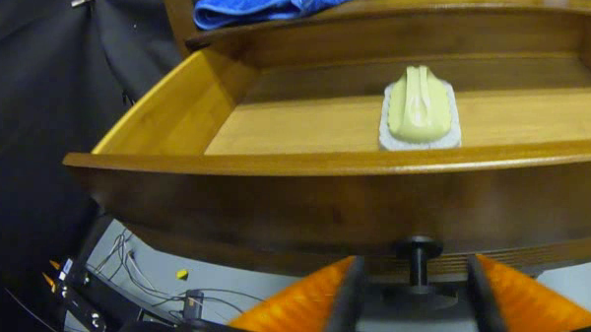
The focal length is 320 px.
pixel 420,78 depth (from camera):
274 mm.
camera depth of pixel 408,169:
115 mm.
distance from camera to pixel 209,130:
384 mm.
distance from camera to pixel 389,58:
407 mm.
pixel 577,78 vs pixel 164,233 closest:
Pixel 164,233.
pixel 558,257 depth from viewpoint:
125 mm.
